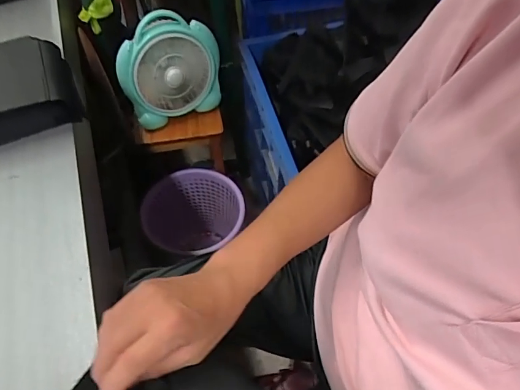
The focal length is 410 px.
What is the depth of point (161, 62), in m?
0.933
